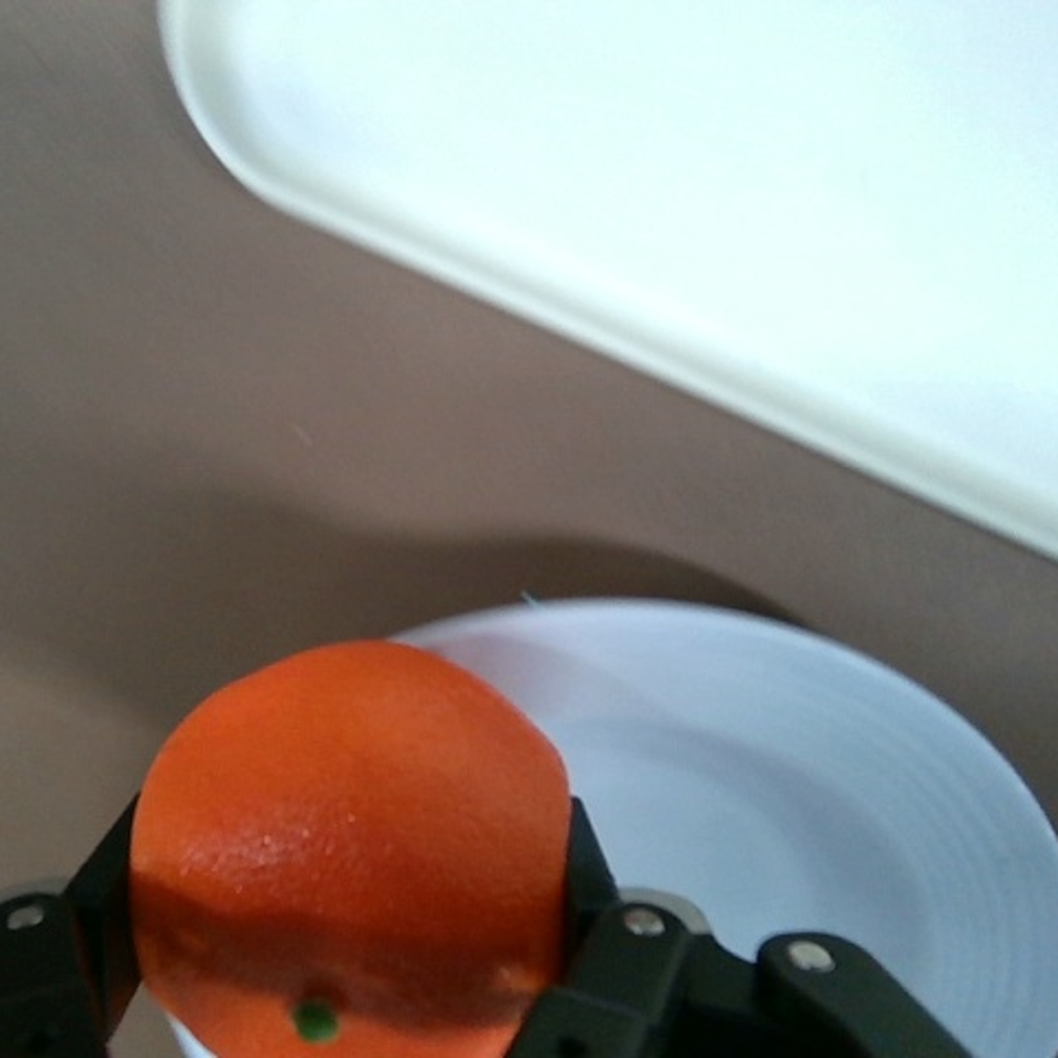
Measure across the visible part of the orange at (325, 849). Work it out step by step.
Physical span: about 6.7 cm
Opposite edges: (131, 849), (567, 849)
Span in the image = 567 - 131 = 436 px
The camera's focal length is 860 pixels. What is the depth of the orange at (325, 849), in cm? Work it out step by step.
Depth = focal length * physical span / span in the image = 860 * 6.7 / 436 = 13.2 cm
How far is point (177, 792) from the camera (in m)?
0.13
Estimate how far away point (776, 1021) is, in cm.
9.9
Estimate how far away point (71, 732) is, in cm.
23.3
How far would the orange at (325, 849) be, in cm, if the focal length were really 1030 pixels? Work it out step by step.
Depth = focal length * physical span / span in the image = 1030 * 6.7 / 436 = 15.8 cm
